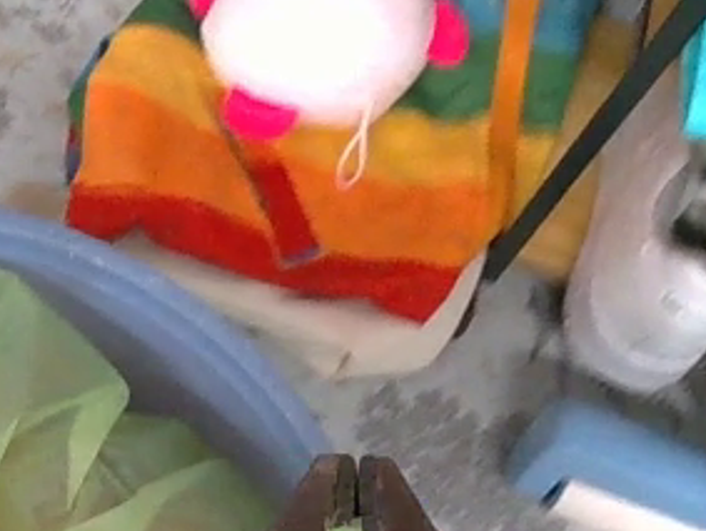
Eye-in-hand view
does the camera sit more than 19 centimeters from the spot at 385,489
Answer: Nope.
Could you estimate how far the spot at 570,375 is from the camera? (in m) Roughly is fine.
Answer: 0.56 meters.
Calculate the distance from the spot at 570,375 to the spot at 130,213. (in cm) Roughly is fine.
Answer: 26 centimeters.
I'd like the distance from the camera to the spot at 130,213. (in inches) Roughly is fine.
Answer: 19 inches.
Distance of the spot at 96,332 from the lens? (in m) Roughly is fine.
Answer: 0.24 meters.
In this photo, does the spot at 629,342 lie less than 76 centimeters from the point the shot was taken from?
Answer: Yep.
